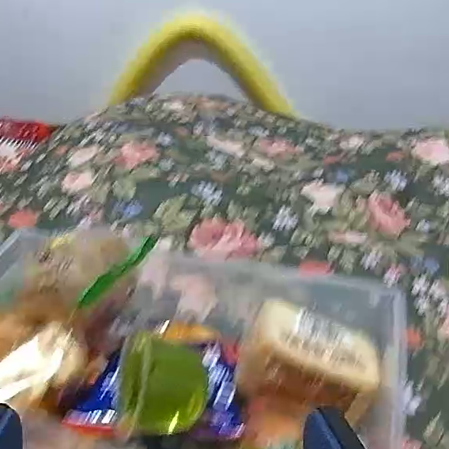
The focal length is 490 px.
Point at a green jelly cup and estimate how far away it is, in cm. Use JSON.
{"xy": [163, 398], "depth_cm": 22.1}
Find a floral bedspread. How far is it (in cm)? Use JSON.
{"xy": [417, 209], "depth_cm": 43.7}
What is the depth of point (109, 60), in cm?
136.1
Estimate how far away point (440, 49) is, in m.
1.08
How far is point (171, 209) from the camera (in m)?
0.42
